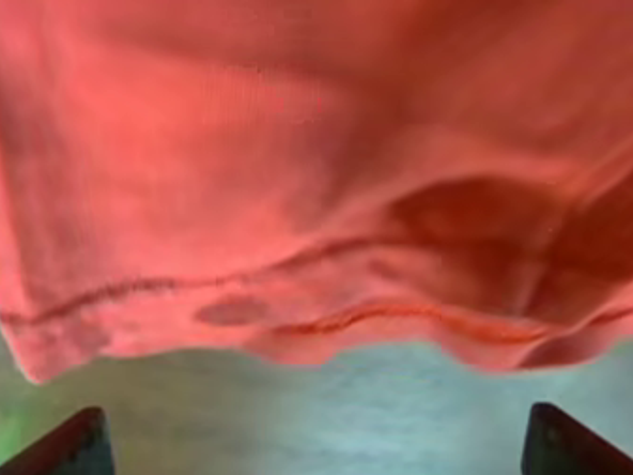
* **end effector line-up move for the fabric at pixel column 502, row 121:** 1.4 inches right and 1.5 inches up
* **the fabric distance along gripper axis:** 1.7 inches
